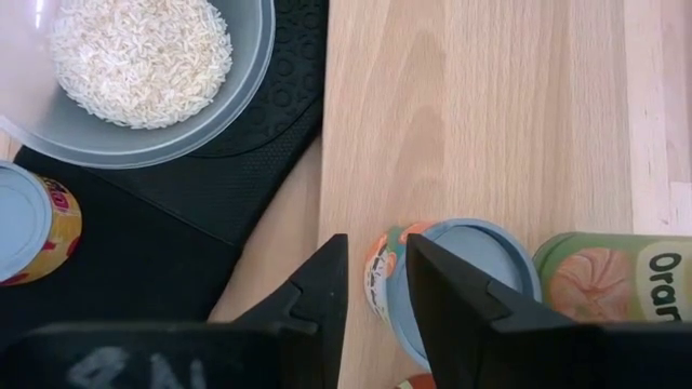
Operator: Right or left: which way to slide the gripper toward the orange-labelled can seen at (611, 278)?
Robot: right
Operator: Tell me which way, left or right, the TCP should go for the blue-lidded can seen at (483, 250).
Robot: right
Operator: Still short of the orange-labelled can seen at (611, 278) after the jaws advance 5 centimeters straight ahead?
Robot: no
